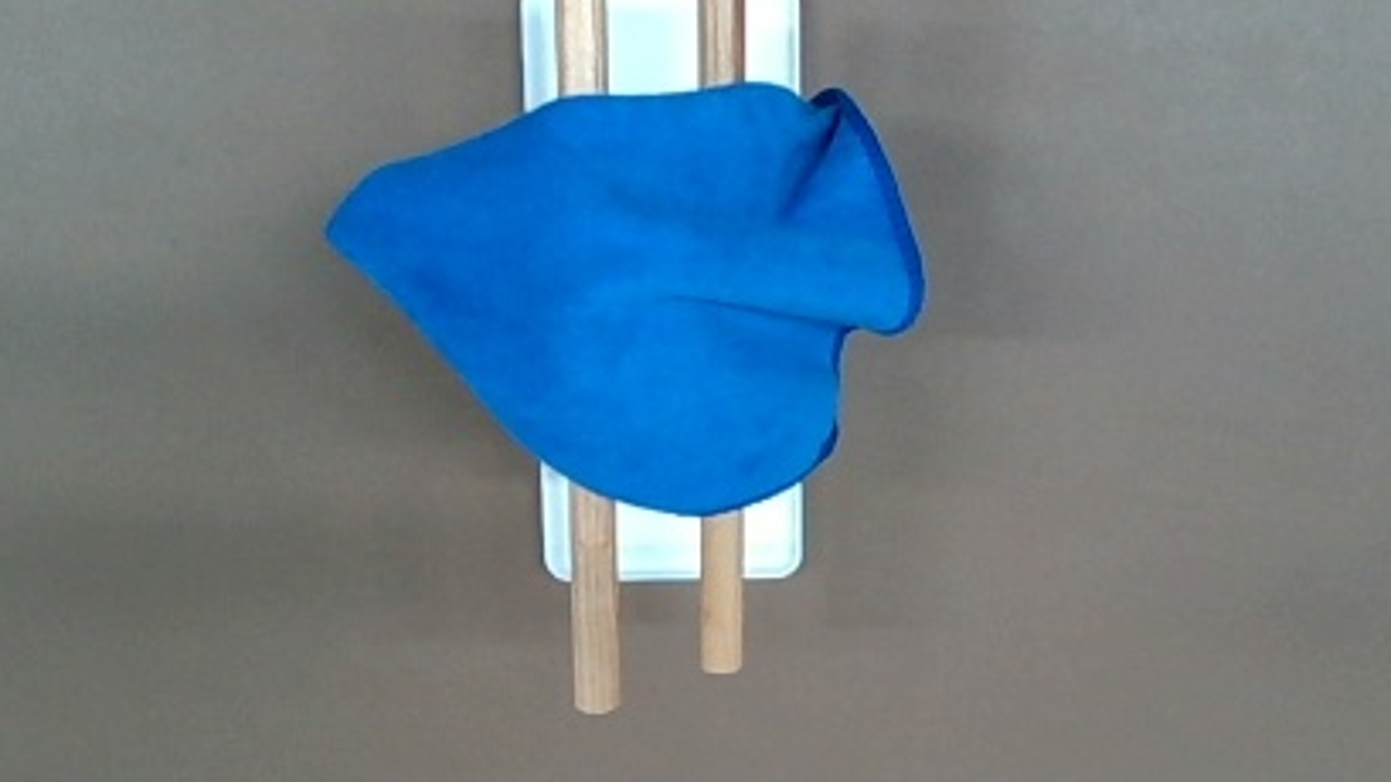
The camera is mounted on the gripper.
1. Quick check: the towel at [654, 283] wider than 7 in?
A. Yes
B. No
B. No
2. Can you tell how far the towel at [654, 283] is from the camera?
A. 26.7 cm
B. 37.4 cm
B. 37.4 cm
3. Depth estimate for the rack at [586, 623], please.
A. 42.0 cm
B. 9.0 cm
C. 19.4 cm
A. 42.0 cm
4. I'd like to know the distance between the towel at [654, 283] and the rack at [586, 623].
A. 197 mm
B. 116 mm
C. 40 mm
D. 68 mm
B. 116 mm
